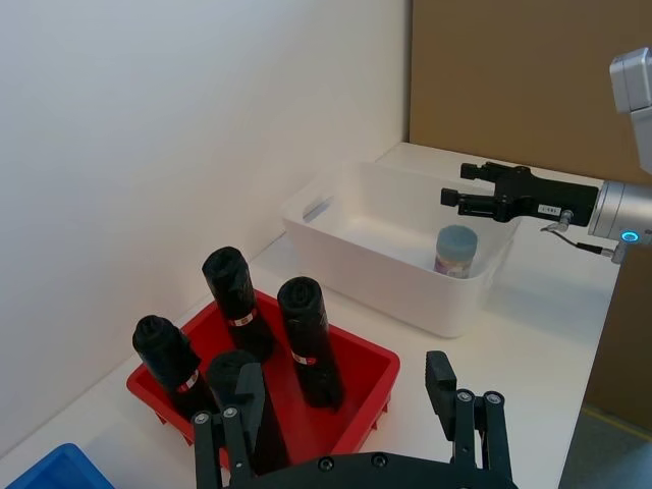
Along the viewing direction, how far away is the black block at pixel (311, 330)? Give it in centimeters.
37 cm from the camera.
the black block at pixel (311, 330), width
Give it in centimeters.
Best guess: 4 cm.
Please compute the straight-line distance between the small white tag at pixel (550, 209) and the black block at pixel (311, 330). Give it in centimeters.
27 cm or so.
